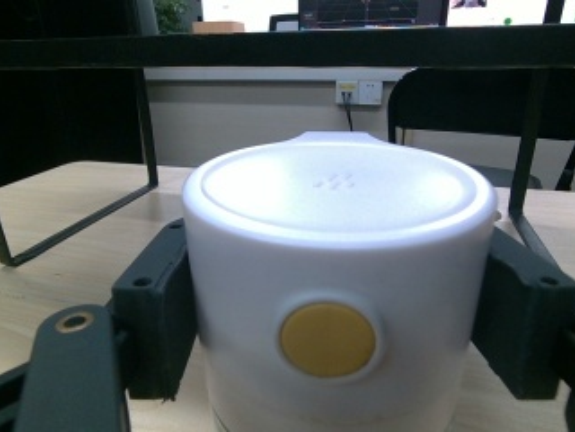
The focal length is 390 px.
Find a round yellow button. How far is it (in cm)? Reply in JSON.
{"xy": [327, 339], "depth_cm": 6.6}
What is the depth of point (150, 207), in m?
0.422
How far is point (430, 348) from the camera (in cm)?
7.2
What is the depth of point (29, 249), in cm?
33.1
